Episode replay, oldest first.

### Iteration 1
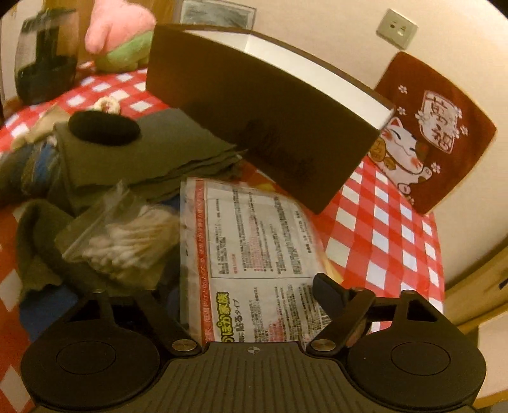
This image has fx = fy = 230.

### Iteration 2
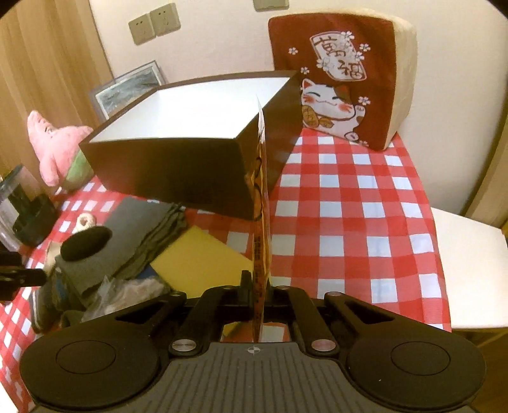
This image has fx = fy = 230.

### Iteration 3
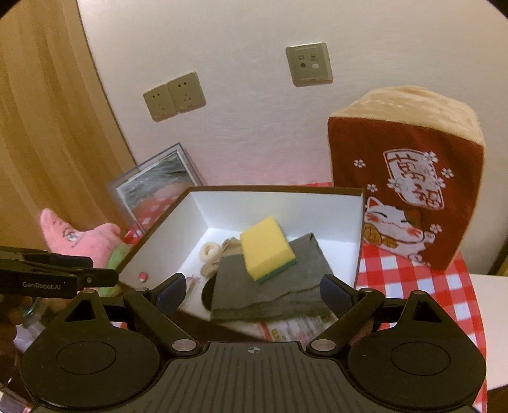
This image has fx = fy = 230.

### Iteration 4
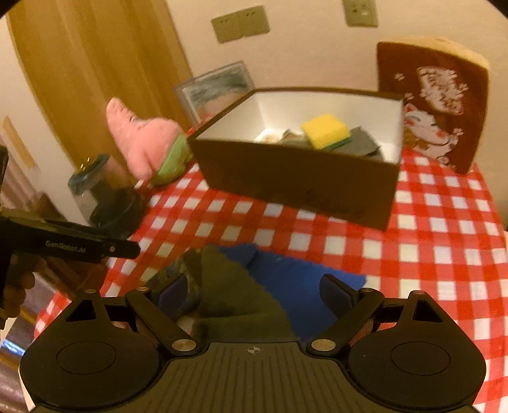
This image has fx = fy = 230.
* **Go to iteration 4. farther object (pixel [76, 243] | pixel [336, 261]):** pixel [336, 261]
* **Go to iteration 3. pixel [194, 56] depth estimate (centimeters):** 44.1
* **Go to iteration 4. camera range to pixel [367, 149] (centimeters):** 35.4
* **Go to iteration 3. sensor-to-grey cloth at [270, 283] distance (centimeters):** 34.4
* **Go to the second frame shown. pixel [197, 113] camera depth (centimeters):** 44.9
